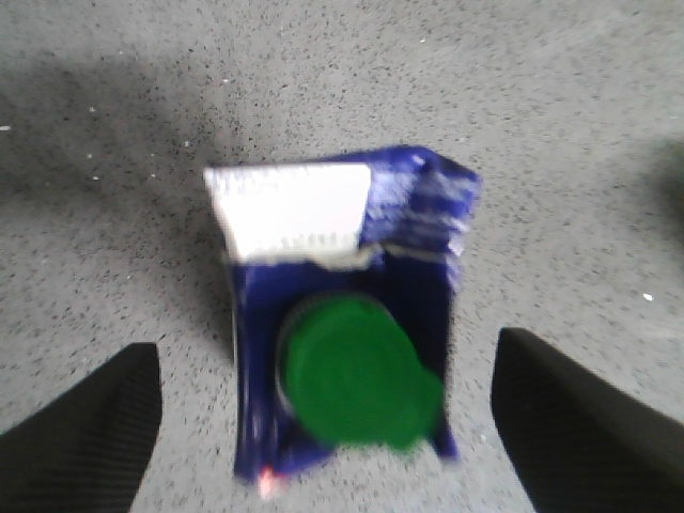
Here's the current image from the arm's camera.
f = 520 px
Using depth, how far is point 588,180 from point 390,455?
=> 22.2 cm
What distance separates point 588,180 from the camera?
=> 35.7 cm
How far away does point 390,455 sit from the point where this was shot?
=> 31.0 cm
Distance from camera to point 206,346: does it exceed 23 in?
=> no
